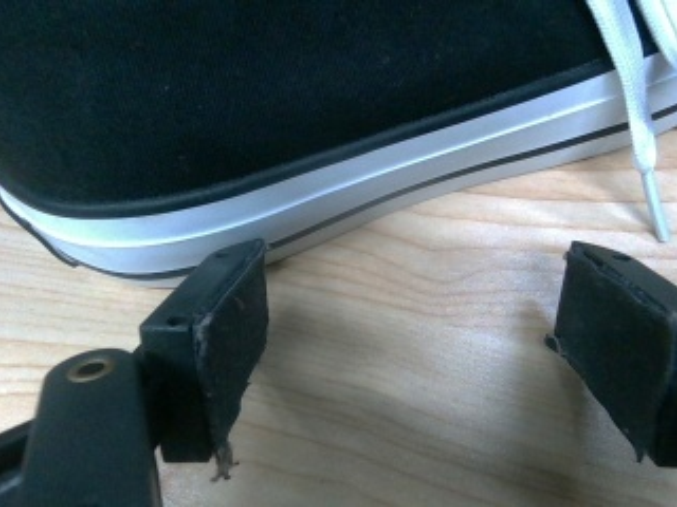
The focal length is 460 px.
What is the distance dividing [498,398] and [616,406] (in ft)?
0.10

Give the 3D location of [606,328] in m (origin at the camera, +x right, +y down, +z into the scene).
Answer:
(0.045, 0.013, 0.074)

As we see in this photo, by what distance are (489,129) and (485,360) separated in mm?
52

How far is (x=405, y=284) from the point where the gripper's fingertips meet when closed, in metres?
0.001

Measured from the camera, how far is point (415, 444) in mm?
95

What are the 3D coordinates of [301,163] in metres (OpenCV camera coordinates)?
(-0.007, -0.018, 0.094)

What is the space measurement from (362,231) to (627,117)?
0.07 metres

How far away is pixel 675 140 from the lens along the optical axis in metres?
0.13

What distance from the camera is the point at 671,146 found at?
0.13 metres

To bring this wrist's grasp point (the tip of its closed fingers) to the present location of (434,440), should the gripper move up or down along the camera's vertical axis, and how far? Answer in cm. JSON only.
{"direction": "down", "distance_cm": 3.3}

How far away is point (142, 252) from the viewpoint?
0.10m

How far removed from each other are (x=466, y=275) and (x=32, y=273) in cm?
10.9

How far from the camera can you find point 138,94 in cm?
7.6

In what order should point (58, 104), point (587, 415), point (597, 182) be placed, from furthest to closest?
point (597, 182) > point (587, 415) > point (58, 104)

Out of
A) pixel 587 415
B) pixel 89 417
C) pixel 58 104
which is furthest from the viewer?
pixel 587 415

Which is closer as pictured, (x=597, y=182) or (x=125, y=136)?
(x=125, y=136)

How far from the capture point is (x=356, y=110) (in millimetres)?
89

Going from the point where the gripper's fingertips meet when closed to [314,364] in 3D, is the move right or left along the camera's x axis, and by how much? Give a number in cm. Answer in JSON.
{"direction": "left", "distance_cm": 2.1}

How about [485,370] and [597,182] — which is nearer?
[485,370]

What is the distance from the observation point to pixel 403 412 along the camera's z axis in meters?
0.10

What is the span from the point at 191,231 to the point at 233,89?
0.03m

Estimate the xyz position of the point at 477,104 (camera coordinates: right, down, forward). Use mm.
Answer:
(30, -32, 97)

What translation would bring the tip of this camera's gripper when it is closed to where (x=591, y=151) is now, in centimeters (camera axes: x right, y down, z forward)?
(5.4, -3.5, 1.1)

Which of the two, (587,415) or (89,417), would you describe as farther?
(587,415)

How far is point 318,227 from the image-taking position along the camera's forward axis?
0.11 meters

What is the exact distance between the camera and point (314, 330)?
0.11 meters
